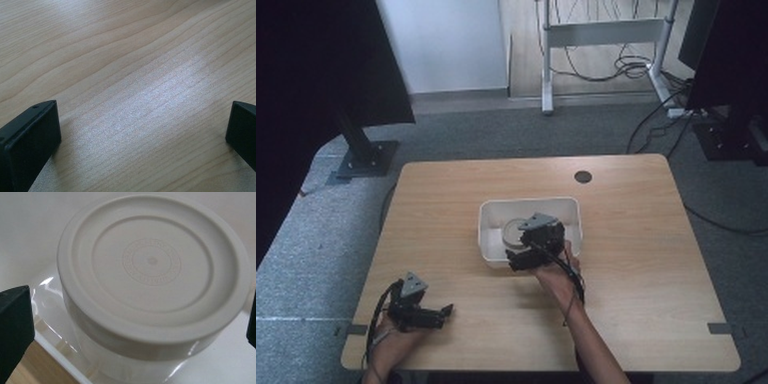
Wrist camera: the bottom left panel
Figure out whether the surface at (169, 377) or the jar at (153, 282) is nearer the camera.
the jar at (153, 282)
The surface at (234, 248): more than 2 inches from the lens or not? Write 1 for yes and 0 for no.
1
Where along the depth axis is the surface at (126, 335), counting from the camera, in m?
0.076 meters
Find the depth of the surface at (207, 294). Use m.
0.091 meters
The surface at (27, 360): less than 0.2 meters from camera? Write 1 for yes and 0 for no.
1
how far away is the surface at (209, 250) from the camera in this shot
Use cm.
10.2 centimeters
